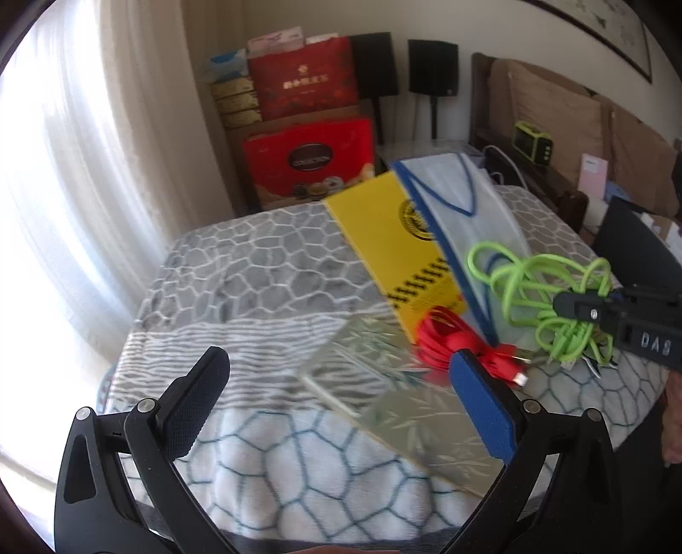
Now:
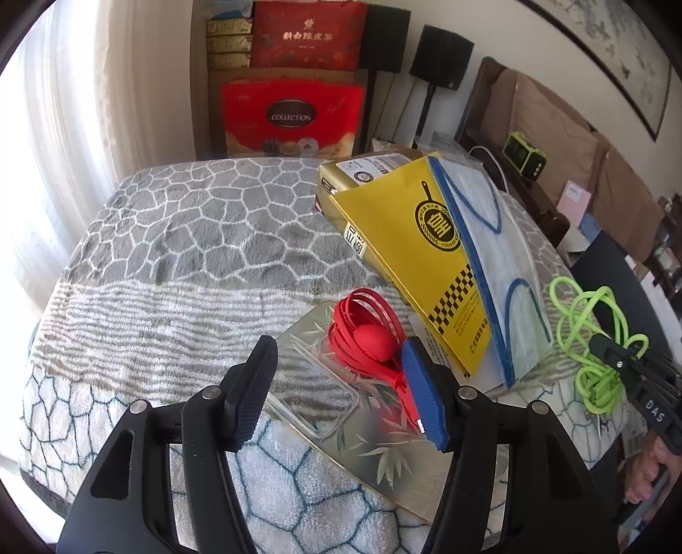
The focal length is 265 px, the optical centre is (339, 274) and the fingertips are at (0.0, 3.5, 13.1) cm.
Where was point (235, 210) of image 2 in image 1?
[278, 255]
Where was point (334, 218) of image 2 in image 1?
[349, 244]
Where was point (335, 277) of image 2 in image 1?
[366, 295]
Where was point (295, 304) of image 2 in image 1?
[336, 321]
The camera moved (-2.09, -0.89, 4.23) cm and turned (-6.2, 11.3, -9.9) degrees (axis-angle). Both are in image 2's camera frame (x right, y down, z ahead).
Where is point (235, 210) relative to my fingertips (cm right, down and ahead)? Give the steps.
In image 1: (278, 255)
Lens distortion: small
Corrected for the turn = (278, 255) rotated by (6.2, -11.3, 9.9) degrees = (226, 208)
Shift in x = 226 − 235 = -9 px, too small to triangulate
Estimated depth ≈ 22.8 cm
Right of the camera ≈ -9.6 cm
Down from the camera ≈ -6.0 cm
From the fingertips = (right, down, depth) − fingertips = (-9.6, -6.0, 22.8) − (0.0, 3.5, 13.1) = (-9.6, -9.5, 9.7) cm
Is that point where the fingertips would close? no
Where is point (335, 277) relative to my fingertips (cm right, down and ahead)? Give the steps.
In image 1: (366, 295)
Lens distortion: small
Corrected for the turn = (366, 295) rotated by (6.2, -11.3, 9.9) degrees = (312, 266)
Shift in x = 312 − 335 = -23 px
Pixels from centre = 312 − 339 = -27 px
Depth = (focal length × move right − pixels from centre × move ahead) ÷ shift = (265 × (-2.09) − (-27) × 4.23) ÷ (-23) = (-553.85 − (-114.21)) ÷ (-23) = -439.64 ÷ (-23) = 19.1 cm
Right of the camera = (x − centre x) × depth ÷ focal length = (335 − 339) × 19.1 ÷ 265 = -0.3 cm
Down from the camera = (y − centre y) × depth ÷ focal length = (277 − 274) × 19.1 ÷ 265 = 0.2 cm
From the fingertips = (right, down, depth) − fingertips = (-0.3, 0.2, 19.1) − (0.0, 3.5, 13.1) = (-0.3, -3.3, 6.0) cm
Is that point where the fingertips would close? no
